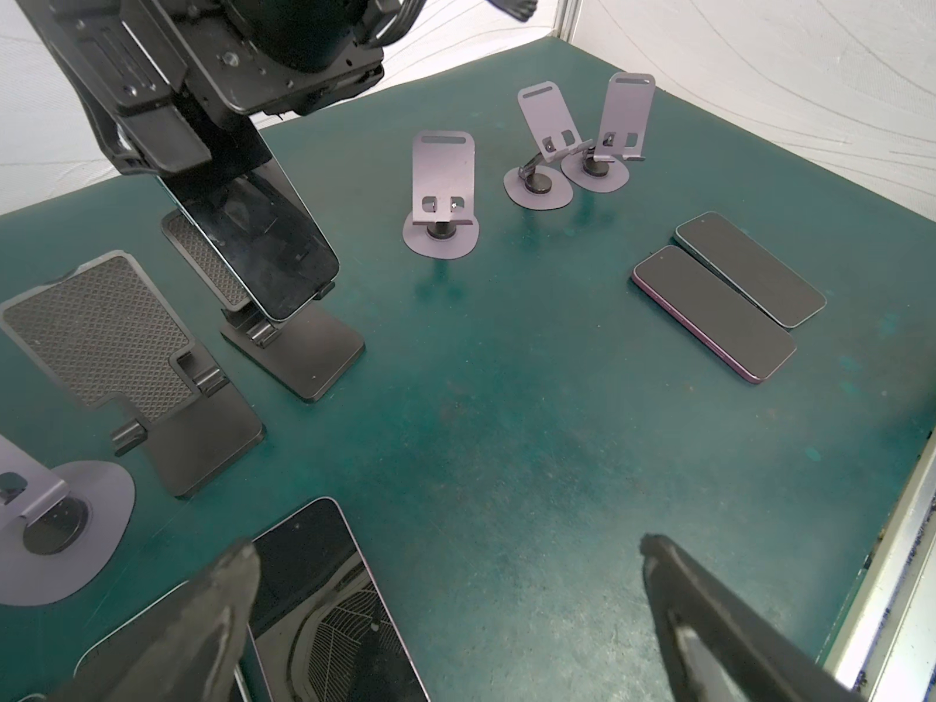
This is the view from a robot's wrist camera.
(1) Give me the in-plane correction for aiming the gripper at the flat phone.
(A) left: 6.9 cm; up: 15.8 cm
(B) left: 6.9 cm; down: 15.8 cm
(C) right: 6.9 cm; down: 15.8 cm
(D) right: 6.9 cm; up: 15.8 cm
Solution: (B)
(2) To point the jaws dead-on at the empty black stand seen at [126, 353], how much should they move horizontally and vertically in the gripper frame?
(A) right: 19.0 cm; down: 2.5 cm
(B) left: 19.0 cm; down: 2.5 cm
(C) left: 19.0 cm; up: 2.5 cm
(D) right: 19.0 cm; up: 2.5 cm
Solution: (B)
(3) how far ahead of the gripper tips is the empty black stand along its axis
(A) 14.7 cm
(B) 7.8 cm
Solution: (A)
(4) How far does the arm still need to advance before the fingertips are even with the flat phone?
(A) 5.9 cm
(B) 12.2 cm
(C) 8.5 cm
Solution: (C)
